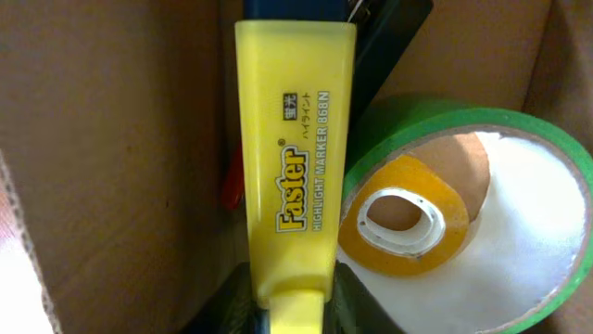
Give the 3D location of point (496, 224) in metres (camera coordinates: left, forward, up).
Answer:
(-0.090, 0.132, -0.026)

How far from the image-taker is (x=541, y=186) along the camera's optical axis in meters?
0.11

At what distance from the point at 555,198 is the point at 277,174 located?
10.0 centimetres

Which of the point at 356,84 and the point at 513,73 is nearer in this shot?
the point at 356,84

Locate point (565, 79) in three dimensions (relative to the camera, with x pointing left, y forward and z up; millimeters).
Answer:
(-102, 112, 33)

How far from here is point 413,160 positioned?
0.13 m

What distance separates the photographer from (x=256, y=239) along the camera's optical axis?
2.90 inches

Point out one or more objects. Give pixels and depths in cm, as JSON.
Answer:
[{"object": "green tape roll", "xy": [547, 139], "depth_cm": 8.5}, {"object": "yellow highlighter", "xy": [292, 159], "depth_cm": 6.6}]

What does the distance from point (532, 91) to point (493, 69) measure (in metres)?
0.02

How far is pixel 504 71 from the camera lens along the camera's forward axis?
0.13 metres

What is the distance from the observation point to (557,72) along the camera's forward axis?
0.12 m

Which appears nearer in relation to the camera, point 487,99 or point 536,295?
point 536,295

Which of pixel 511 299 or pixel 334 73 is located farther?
pixel 511 299

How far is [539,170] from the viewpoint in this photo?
105 millimetres

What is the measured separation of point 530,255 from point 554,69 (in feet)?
0.24

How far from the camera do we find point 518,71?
0.415 ft

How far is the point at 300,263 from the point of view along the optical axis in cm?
7.7

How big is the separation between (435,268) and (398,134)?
82mm
